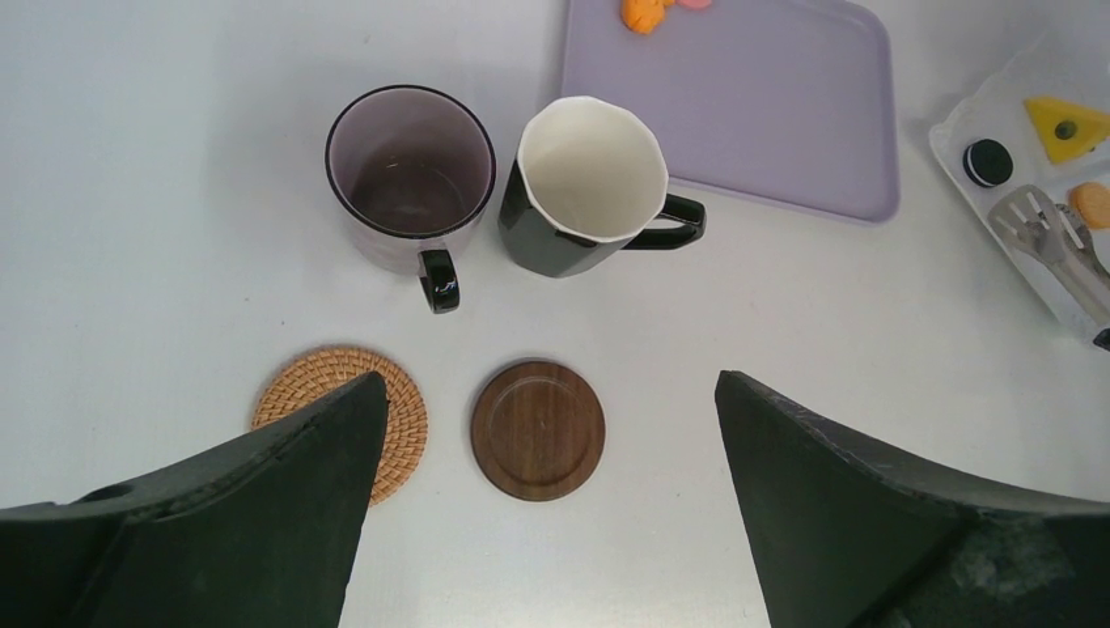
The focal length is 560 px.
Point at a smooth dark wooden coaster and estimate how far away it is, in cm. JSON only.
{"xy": [537, 421], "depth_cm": 36.8}
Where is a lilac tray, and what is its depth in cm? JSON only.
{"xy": [753, 81], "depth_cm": 47.8}
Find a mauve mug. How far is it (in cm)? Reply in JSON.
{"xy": [410, 164], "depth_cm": 37.4}
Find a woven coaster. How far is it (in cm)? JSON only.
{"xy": [333, 365], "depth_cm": 34.4}
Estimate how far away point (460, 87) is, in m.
0.409
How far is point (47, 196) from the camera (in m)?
0.327
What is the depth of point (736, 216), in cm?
44.8
